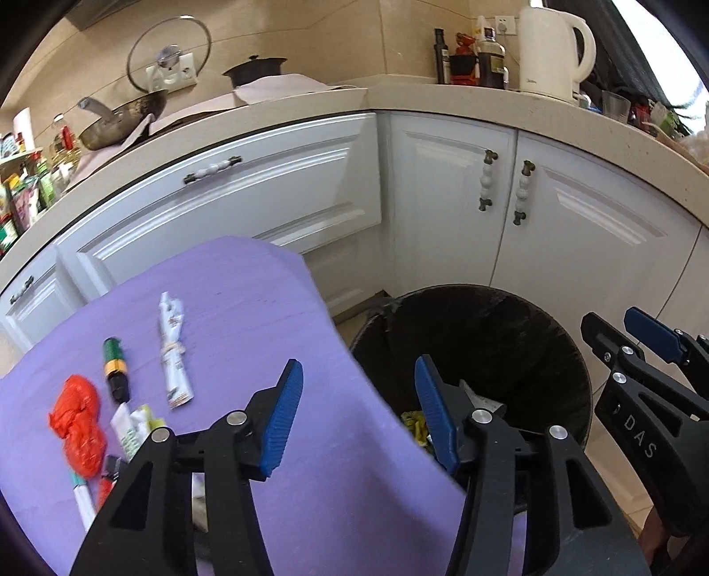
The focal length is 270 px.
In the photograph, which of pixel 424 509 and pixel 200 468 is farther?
pixel 424 509

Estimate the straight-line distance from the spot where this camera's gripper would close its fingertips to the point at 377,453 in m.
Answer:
0.048

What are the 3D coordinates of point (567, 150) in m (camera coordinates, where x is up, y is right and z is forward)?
(0.219, 0.312, 0.268)

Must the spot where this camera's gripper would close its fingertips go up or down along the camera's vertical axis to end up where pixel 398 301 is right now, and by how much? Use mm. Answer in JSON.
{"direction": "up", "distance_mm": 30}

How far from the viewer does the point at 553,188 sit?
32.7 centimetres

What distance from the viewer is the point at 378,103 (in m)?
0.524

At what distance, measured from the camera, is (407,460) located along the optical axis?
121mm

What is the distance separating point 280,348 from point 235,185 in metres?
0.433

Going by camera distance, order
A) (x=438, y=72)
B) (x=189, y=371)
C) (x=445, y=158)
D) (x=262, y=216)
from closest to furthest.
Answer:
(x=189, y=371) < (x=445, y=158) < (x=262, y=216) < (x=438, y=72)

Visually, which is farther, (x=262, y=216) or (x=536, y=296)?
(x=262, y=216)

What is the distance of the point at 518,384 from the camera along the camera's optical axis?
0.320 metres

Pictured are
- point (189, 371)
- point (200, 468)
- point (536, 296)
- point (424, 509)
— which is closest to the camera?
point (200, 468)

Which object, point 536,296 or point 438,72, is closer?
point 536,296

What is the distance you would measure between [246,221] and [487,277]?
53.3 centimetres

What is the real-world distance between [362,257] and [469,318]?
1.774ft

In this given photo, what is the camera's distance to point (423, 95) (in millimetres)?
414

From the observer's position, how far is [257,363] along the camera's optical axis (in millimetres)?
176

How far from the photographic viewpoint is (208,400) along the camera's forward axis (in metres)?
0.155

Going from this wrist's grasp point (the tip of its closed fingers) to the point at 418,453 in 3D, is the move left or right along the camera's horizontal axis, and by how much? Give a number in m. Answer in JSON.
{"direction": "right", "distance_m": 0.033}

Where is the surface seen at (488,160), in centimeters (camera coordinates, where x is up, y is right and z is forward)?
(23.3, 22.0, 38.0)

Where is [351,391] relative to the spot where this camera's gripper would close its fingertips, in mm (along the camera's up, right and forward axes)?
(-21, -4, 26)

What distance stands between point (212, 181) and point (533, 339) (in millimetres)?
598

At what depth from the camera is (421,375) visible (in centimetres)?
10.9

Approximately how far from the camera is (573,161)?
271 mm

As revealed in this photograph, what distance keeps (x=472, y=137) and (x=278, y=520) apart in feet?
1.872

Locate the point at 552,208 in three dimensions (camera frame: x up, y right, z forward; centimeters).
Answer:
(14.7, 32.0, 34.5)

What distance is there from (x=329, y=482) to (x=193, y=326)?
176 mm
